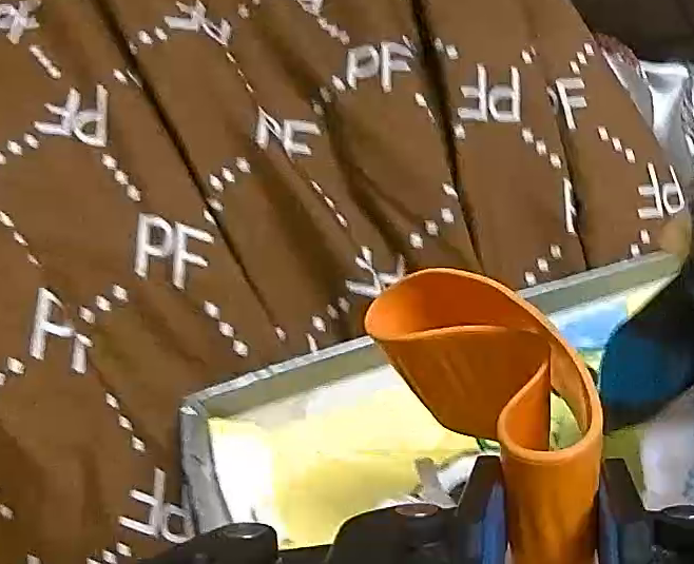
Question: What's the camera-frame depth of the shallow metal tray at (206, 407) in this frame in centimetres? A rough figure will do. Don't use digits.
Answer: thirty-one centimetres

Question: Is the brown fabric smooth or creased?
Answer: Creased, with folds

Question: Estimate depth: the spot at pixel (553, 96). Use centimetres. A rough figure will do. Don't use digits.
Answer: thirty-nine centimetres

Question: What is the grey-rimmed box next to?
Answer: It is next to brown fabric printed with white letters.

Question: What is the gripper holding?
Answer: A curled orange bendy object

